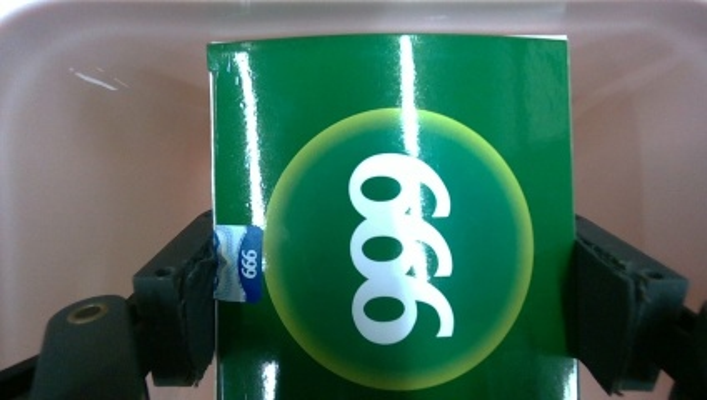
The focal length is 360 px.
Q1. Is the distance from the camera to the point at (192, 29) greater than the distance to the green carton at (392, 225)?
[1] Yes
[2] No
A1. 1

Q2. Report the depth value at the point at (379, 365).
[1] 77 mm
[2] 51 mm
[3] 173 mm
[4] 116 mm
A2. 1

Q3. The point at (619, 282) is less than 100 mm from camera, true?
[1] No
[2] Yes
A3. 2

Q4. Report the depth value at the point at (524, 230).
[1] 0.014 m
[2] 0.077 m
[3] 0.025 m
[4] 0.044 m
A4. 2

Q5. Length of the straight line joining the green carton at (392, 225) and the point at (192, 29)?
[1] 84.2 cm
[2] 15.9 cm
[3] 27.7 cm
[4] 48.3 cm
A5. 2

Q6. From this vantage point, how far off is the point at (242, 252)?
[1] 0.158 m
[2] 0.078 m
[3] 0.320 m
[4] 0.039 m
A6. 2

